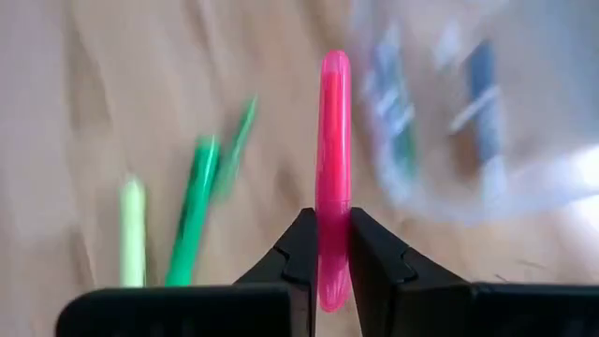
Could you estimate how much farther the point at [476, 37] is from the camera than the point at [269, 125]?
41 millimeters

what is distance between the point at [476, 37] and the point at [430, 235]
197 millimeters

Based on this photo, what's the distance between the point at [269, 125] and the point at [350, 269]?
178 millimeters

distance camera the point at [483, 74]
284 millimeters

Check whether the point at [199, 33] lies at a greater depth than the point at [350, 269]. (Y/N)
Y

